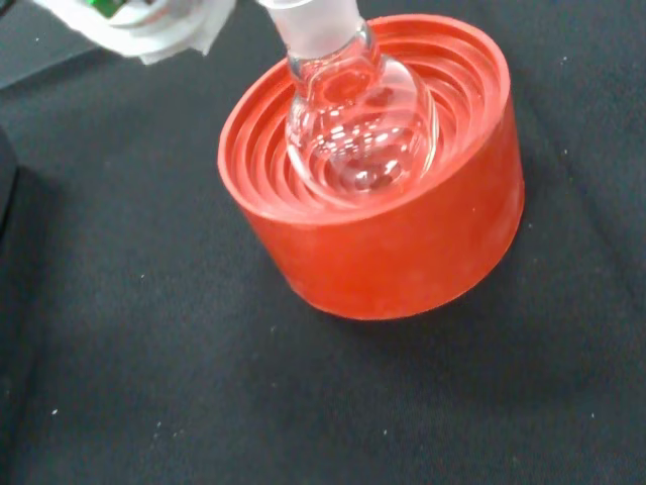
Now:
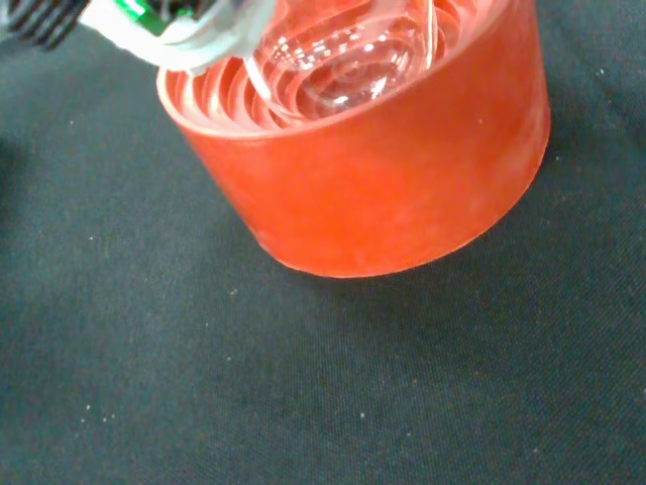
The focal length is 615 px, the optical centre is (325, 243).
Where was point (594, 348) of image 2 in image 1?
[557, 382]
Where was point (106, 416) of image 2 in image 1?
[175, 432]
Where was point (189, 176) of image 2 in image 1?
[224, 223]
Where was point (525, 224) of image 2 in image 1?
[506, 281]
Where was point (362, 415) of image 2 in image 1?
[385, 432]
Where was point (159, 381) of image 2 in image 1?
[218, 402]
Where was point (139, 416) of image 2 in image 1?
[204, 431]
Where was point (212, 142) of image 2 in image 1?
[269, 224]
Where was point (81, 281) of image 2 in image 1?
[138, 314]
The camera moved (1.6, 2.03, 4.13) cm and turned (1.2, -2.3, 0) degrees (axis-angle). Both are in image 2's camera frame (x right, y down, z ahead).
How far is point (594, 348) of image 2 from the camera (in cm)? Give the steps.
Match in image 1: (557, 382)
Lens distortion: small
Without the rotation = (557, 382) rotated by (-1.2, 2.3, 0) degrees = (587, 398)
Disparity in y = 398 - 348 = 50 px
Pixels from centre = 398 - 243 = 155 px
Depth = (focal length * move down - pixels from centre * move ahead) / disparity = (615 * 2.03 - 155 * 4.13) / 50 = (1248.45 - 640.15) / 50 = 608.3 / 50 = 12.2 cm
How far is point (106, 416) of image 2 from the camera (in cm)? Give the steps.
Match in image 1: (175, 432)
Lens distortion: small
Without the rotation = (175, 432) rotated by (-1.2, 2.3, 0) degrees = (200, 444)
Disparity in x = 200 - 106 = 94 px
Pixels from centre = 200 - 325 = -125 px
Depth = (focal length * move right - pixels from centre * move ahead) / disparity = (615 * 1.6 - (-125) * 4.13) / 94 = (984 - (-516.25)) / 94 = 1500.25 / 94 = 16.0 cm
